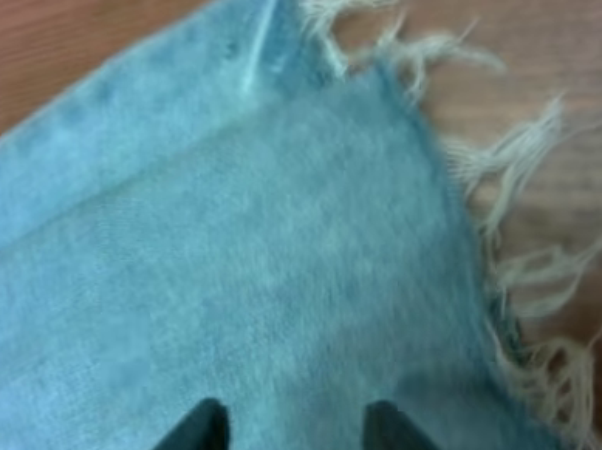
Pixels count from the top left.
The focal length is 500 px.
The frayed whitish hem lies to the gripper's right.
